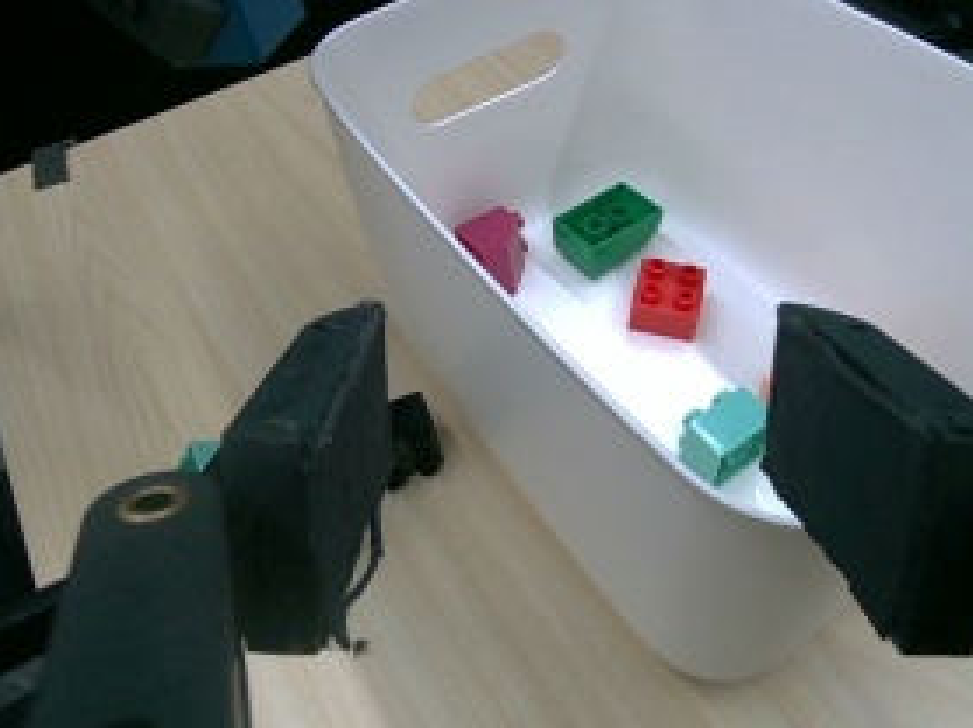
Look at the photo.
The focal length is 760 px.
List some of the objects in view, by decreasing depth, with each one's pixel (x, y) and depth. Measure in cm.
- teal toy brick: [614, 225]; 39.1 cm
- maroon toy brick: [495, 236]; 37.4 cm
- maroon toy brick: [666, 299]; 35.7 cm
- teal toy brick: [719, 442]; 29.2 cm

